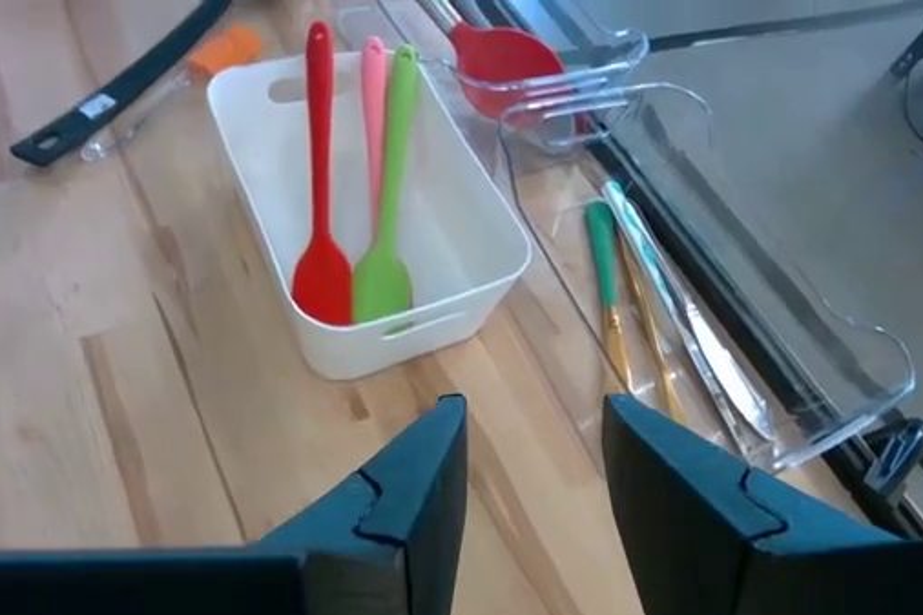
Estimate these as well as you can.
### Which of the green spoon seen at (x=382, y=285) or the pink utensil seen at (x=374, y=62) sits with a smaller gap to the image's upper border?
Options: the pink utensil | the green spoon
the pink utensil

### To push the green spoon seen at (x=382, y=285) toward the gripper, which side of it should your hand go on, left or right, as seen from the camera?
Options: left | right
left

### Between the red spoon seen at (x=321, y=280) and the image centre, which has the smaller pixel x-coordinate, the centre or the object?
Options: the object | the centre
the object

